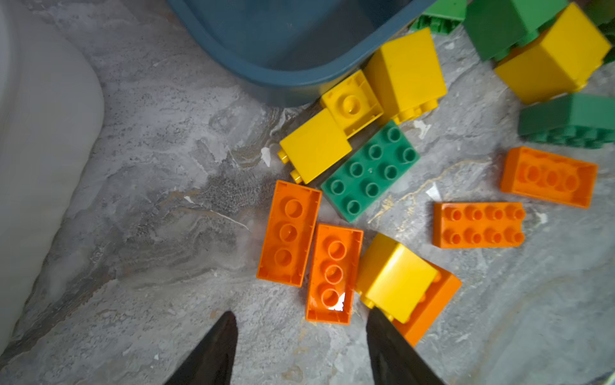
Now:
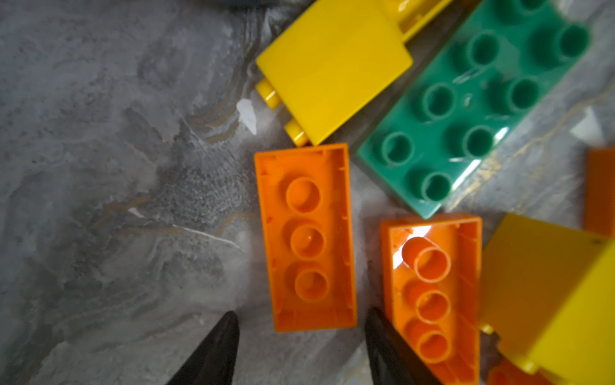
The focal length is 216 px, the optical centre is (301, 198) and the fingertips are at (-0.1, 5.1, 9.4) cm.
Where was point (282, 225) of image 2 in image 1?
[278, 222]
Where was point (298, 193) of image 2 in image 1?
[291, 207]
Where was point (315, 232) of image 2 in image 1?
[293, 229]
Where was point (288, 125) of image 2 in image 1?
[292, 172]
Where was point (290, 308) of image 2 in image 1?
[268, 267]
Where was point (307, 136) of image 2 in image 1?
[302, 179]
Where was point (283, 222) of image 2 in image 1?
[279, 220]
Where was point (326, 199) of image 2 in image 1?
[304, 214]
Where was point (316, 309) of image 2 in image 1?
[282, 271]
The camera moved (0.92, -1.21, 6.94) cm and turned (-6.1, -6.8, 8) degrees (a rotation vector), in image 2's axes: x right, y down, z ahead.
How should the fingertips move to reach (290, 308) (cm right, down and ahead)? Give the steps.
Same point in image 1: (268, 267)
Lens distortion: small
Corrected for the turn = (268, 267) rotated by (6.1, 6.8, -8) degrees = (302, 244)
Parallax in y = 244 − 308 = -64 px
Pixels from centre = 244 − 198 = 46 px
Depth = (focal length × move down − pixels from centre × move ahead) / parallax = (216 × (-1.21) − 46 × 6.94) / (-64) = (-261.36 − 319.24) / (-64) = -580.6 / (-64) = 9.1 cm
Right of the camera ≈ -0.4 cm
Down from the camera ≈ 4.3 cm
Offset = (right, down, depth) − fingertips = (-0.4, 4.3, 9.1) − (-0.1, 5.1, 9.4) = (-0.3, -0.8, -0.3) cm
Between the fingers? yes
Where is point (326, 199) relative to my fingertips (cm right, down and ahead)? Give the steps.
Same point in image 1: (304, 214)
Lens distortion: small, but non-square pixels can throw off triangulation
Depth ≈ 8.0 cm
Right of the camera = (x − centre x) × depth / focal length = (326 − 301) × 8.0 / 216 = 0.9 cm
Down from the camera = (y − centre y) × depth / focal length = (199 − 198) × 8.0 / 216 = 0.0 cm
Offset = (right, down, depth) − fingertips = (0.9, 0.0, 8.0) − (-0.1, 5.1, 9.4) = (1.0, -5.1, -1.4) cm
Between the fingers? no
